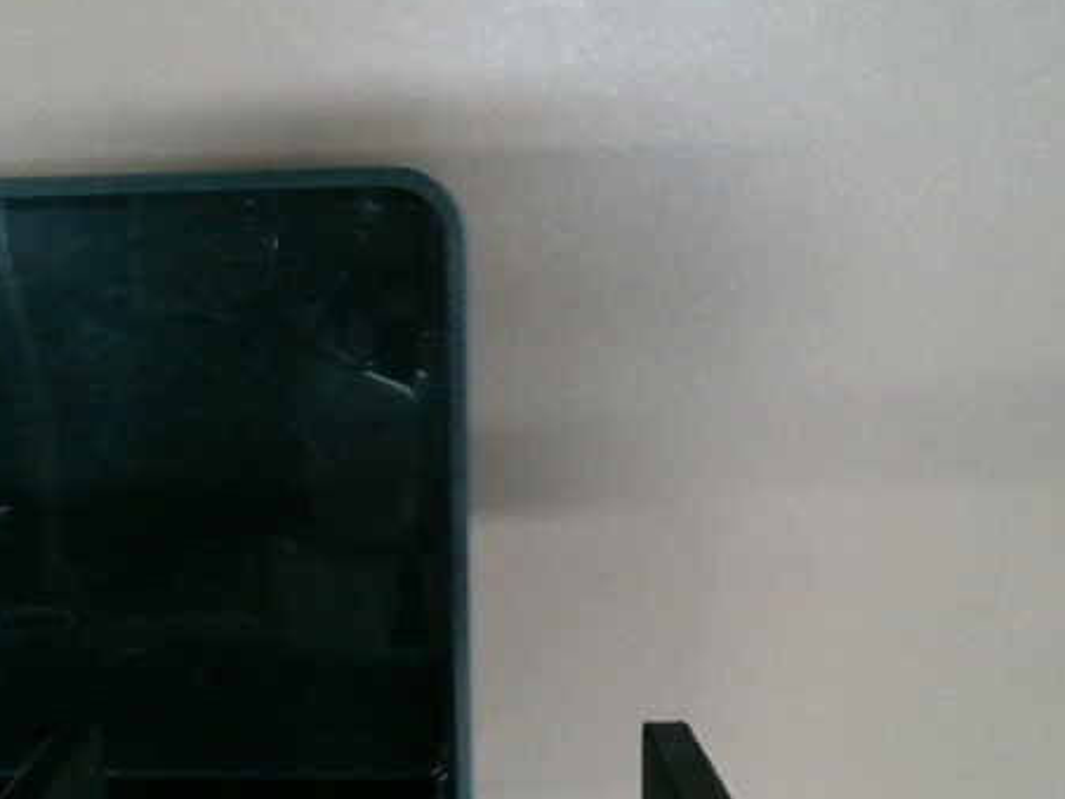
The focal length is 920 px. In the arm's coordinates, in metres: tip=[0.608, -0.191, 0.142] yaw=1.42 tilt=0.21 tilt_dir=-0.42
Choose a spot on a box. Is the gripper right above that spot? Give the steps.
Box: pixel (43, 456)
Spot straight below the gripper: (421, 450)
Gap right in the picture ≈ -0.129 m
Gap up in the picture ≈ -0.002 m
Picture right, in the arm's axes = (cos(yaw), sin(yaw)) = (cos(1.42), sin(1.42)) = (0.150, 0.989)
Picture up, in the arm's axes = (-sin(yaw), cos(yaw)) = (-0.989, 0.150)
Move = gap right × picture right + gap up × picture up = -0.129 × (0.150, 0.989) + (-0.002) × (-0.989, 0.150) = (-0.017, -0.128) m
New position = tip + move = (0.608, -0.191) + (-0.017, -0.128) = (0.591, -0.319) m
Length of the move = √((-0.017)² + (-0.128)²) = 0.129 m
Lined up (within 0.02 m)? 0.129 ≥ 0.02, so no
